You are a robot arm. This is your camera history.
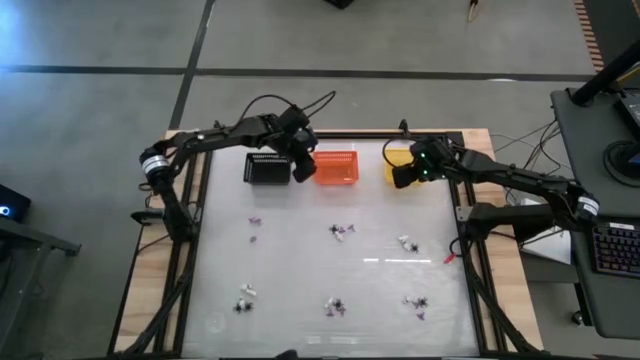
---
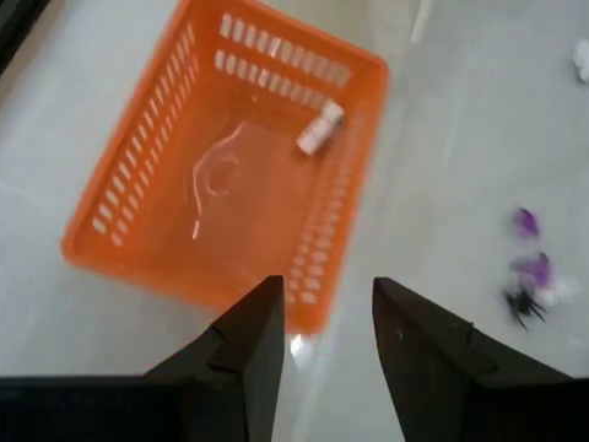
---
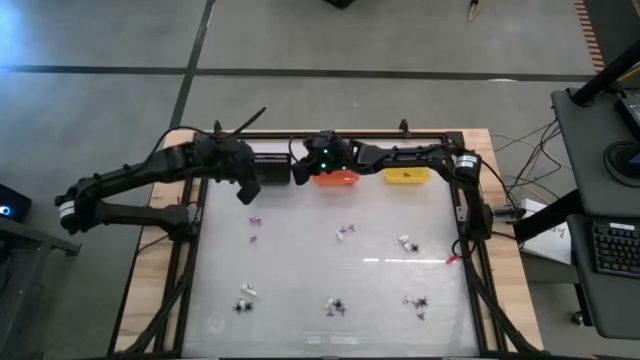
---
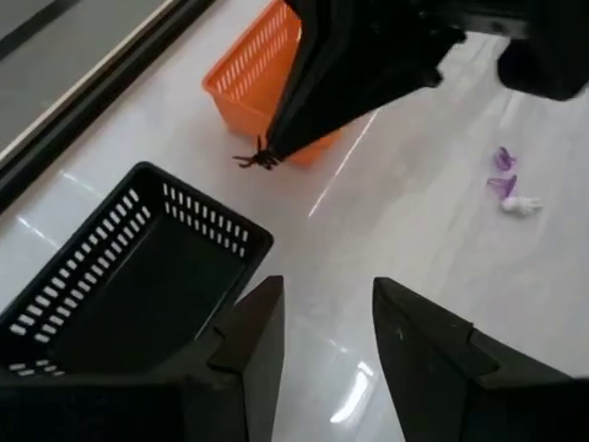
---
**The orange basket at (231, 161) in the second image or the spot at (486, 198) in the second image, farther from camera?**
The spot at (486, 198) in the second image lies farther out.

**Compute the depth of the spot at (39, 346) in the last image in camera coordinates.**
It's about 262mm away.

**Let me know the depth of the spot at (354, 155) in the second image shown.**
That's 205mm.

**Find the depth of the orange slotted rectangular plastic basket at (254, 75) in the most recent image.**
376mm, roughly.

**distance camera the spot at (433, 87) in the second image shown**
About 293mm.

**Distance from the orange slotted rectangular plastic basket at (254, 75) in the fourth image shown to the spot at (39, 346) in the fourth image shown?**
I get 282mm.

